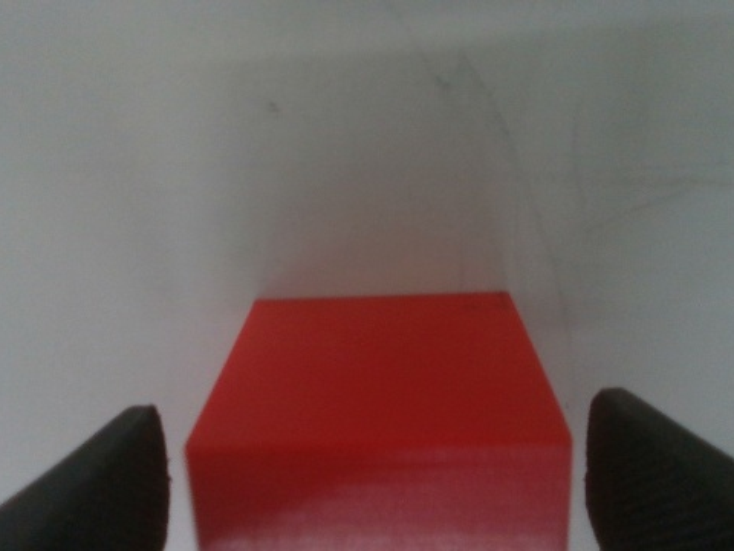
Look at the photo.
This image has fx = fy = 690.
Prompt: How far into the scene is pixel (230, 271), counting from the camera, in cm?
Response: 13.5

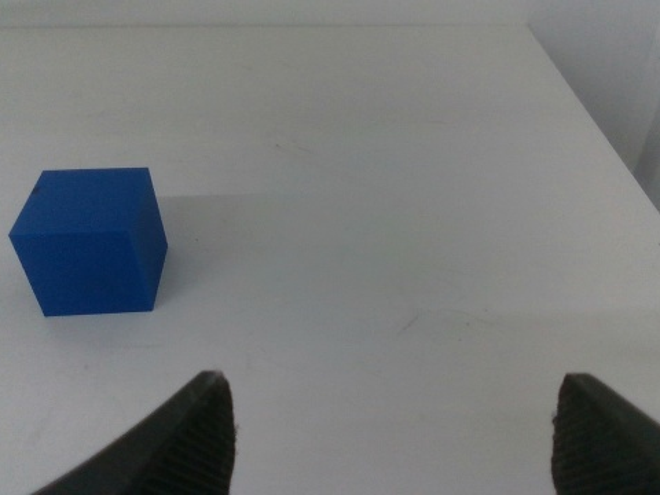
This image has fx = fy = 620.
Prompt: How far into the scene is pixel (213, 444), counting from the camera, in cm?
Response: 10.6

